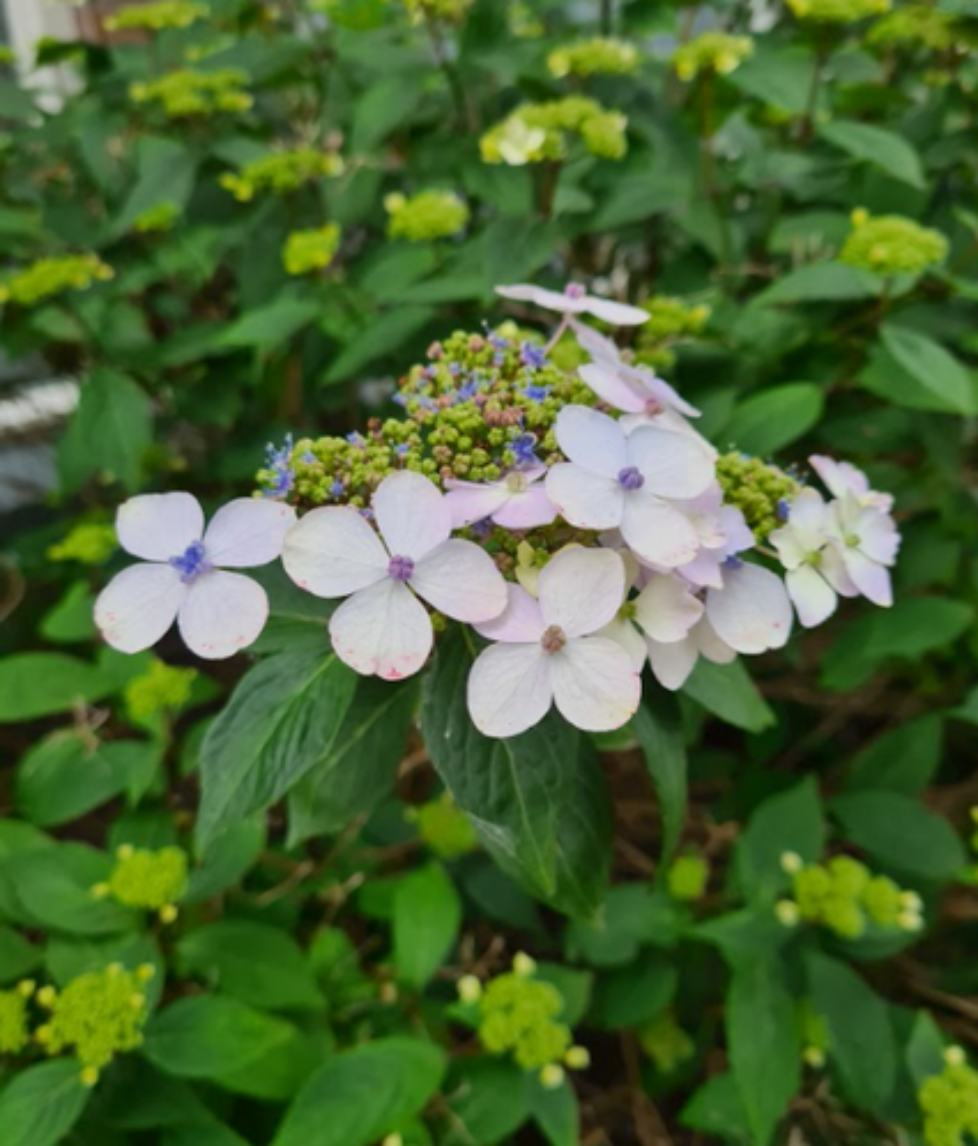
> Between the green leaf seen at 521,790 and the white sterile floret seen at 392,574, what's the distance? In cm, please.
Best guess: 4.5 centimetres.
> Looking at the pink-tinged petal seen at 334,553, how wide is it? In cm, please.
1.6 centimetres, roughly.
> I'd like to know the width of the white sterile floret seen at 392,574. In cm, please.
The white sterile floret seen at 392,574: about 3.5 centimetres.
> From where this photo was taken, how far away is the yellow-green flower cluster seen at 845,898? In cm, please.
33.1 centimetres from the camera.
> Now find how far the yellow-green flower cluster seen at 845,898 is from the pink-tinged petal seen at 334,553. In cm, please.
My estimate is 17.0 centimetres.
